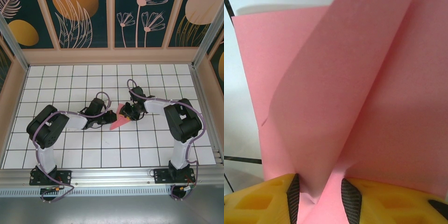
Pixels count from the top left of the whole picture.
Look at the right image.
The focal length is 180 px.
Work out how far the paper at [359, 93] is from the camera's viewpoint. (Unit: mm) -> 63 mm
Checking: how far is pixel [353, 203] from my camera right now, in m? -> 0.076 m
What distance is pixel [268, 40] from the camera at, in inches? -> 2.8 in
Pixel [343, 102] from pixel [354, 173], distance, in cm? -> 3.2 cm
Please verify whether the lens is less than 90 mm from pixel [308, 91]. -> Yes
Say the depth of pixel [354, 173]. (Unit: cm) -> 7.9 cm
